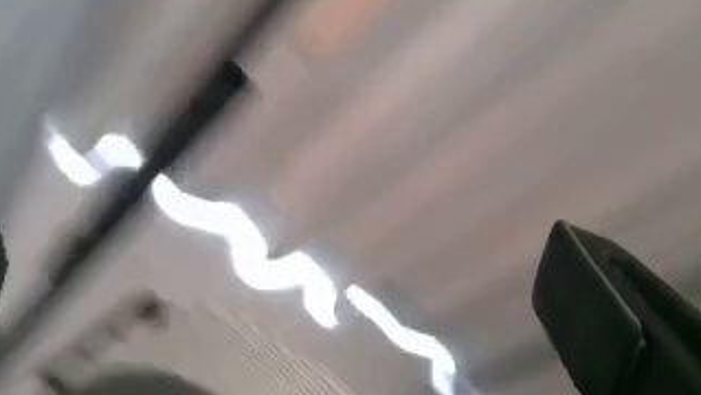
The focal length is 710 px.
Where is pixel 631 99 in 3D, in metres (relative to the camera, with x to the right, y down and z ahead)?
(0.432, -0.150, 1.234)

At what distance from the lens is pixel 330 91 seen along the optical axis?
50.09 inches

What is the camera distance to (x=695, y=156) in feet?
4.236

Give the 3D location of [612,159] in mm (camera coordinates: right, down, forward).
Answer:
(430, -61, 1307)

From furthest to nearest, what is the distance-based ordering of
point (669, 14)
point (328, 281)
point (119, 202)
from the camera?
point (328, 281) > point (669, 14) > point (119, 202)

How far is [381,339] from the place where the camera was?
5.410 feet

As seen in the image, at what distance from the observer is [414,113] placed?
128.5 centimetres

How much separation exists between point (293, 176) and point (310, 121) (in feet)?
0.444

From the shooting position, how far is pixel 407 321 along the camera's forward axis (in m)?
1.649

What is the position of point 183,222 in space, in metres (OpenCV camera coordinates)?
(-0.340, 0.050, 1.410)

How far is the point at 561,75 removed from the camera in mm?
1215

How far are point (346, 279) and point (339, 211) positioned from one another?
191 mm

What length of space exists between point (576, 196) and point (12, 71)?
105.0 centimetres

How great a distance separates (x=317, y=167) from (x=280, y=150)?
0.263 ft

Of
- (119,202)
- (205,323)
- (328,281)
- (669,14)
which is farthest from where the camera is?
(328,281)

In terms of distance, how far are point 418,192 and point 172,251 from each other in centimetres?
48.3

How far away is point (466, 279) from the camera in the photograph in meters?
1.539

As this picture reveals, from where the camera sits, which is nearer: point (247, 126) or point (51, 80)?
point (51, 80)

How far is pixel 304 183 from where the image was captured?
1.406 meters

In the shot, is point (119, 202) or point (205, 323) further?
point (205, 323)

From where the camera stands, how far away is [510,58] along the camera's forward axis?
1.202m

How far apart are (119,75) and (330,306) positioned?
68.0 cm
